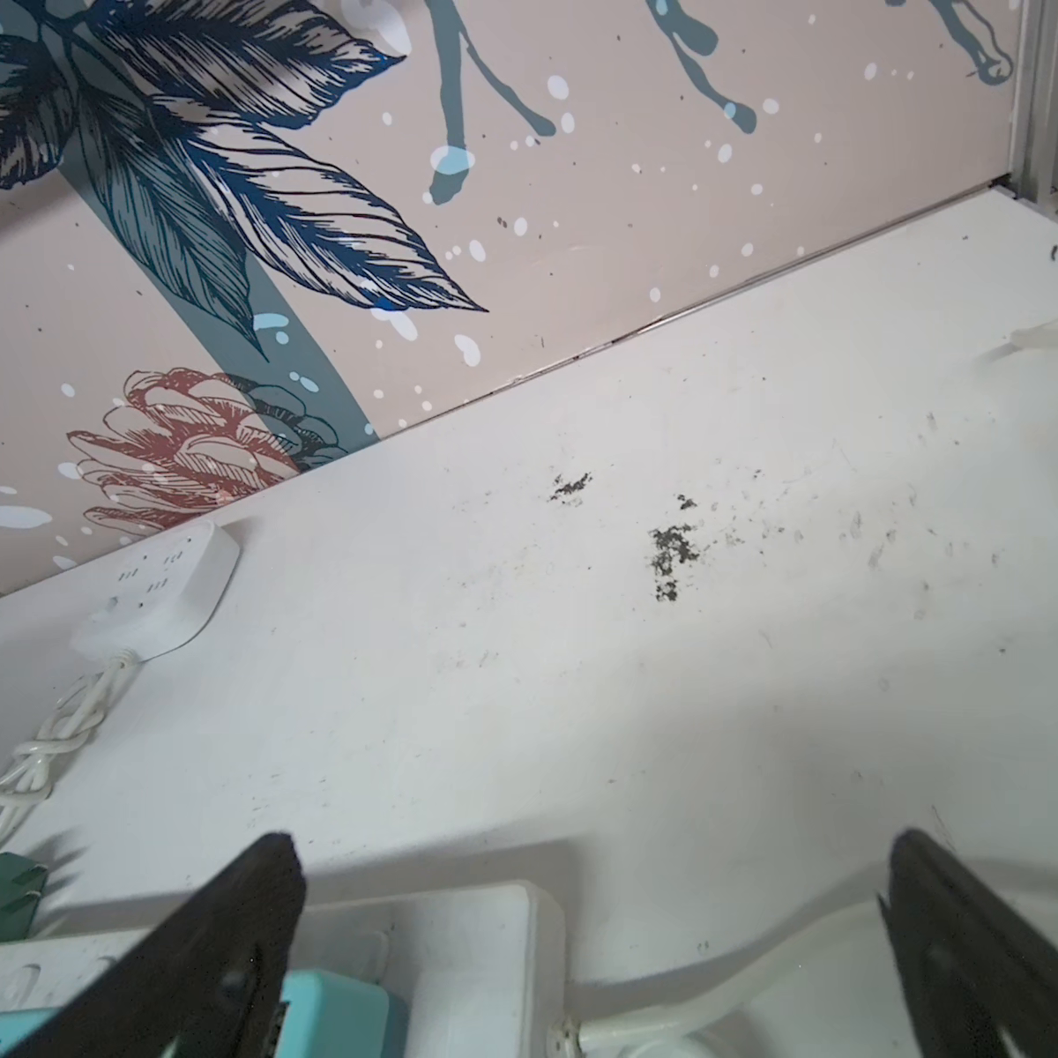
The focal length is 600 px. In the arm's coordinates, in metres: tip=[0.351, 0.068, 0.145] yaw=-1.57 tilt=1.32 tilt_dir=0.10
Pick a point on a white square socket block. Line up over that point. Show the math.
White square socket block: at (158, 604)
Spot straight below the gripper: (746, 1025)
Error right in the image ≈ -0.347 m
Error up in the image ≈ 0.226 m
Image right, in the arm's axes = (cos(yaw), sin(yaw)) = (cos(-1.57), sin(-1.57)) = (0.001, -1.000)
Image up, in the arm's axes = (-sin(yaw), cos(yaw)) = (1.000, 0.001)
Move = error right × image right + error up × image up = -0.347 × (0.001, -1.000) + 0.226 × (1.000, 0.001) = (0.226, 0.347) m
Goal = tip + move = (0.351, 0.068) + (0.226, 0.347) = (0.577, 0.415) m
Distance to move = √(0.226² + 0.347²) = 0.414 m
Lined up before the move (within 0.02 m)? 0.414 ≥ 0.02, so no
